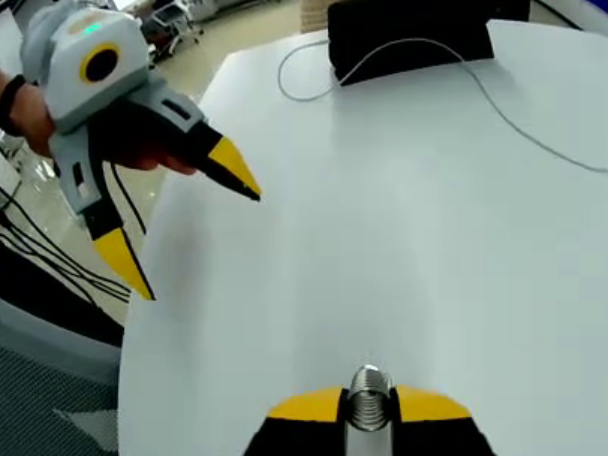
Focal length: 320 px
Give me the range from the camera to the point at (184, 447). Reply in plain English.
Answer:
Looks like 19.0cm.
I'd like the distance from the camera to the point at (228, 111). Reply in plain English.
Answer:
About 41.0cm.
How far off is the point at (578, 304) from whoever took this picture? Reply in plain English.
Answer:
Roughly 15.9cm from the viewpoint.
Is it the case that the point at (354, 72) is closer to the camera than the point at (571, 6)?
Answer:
Yes
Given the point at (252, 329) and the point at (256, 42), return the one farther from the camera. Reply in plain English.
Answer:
The point at (256, 42) is further away.
